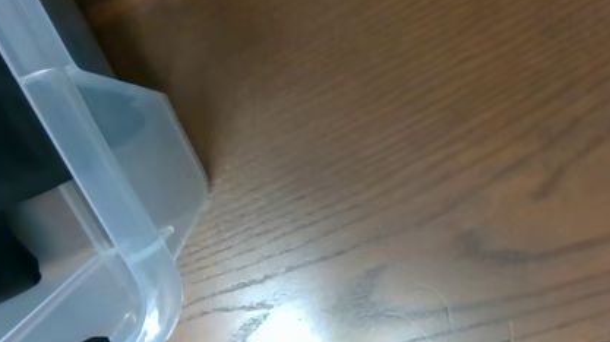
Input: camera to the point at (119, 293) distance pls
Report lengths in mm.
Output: 291
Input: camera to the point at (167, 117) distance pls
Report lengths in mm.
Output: 268
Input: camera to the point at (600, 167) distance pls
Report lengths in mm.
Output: 262
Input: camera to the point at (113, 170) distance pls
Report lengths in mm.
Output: 145
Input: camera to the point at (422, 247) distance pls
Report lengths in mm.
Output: 277
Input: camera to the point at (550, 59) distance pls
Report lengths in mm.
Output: 254
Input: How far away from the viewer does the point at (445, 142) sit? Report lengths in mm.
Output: 265
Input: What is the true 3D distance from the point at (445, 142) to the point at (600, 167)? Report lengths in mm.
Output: 94
